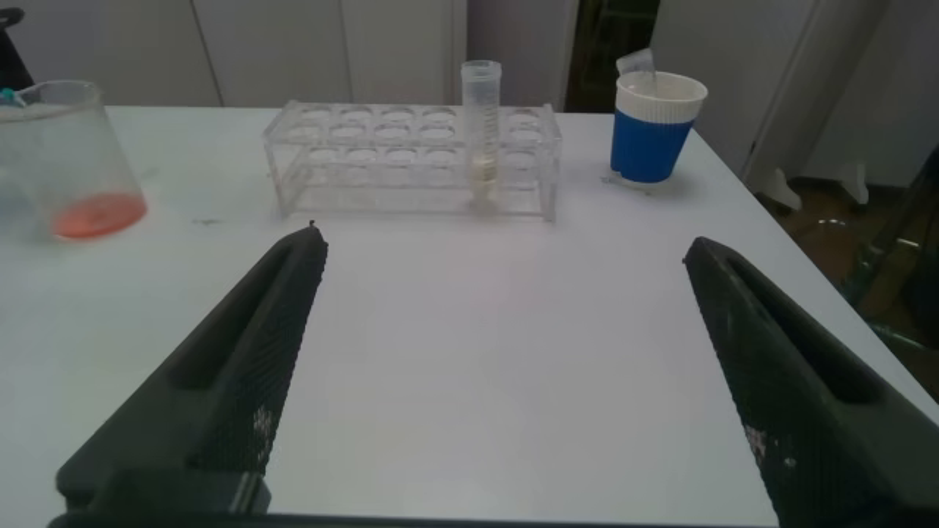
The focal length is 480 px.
Determine the physical width of the cup at x=660, y=97. Round it.
about 6 cm
What distance is the cup at x=660, y=97 from the camera at? Round it.
about 43 cm
How far does the cup at x=660, y=97 extend at its longest? Round it.
about 10 cm
